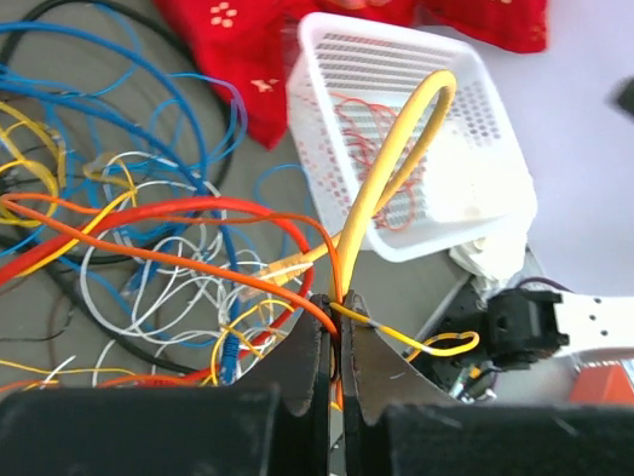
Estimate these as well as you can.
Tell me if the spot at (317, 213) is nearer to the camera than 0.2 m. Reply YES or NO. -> NO
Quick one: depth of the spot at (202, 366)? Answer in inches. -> about 16.0 in
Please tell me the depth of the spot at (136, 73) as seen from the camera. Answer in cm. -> about 44.8 cm
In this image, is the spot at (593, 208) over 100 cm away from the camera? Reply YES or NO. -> NO
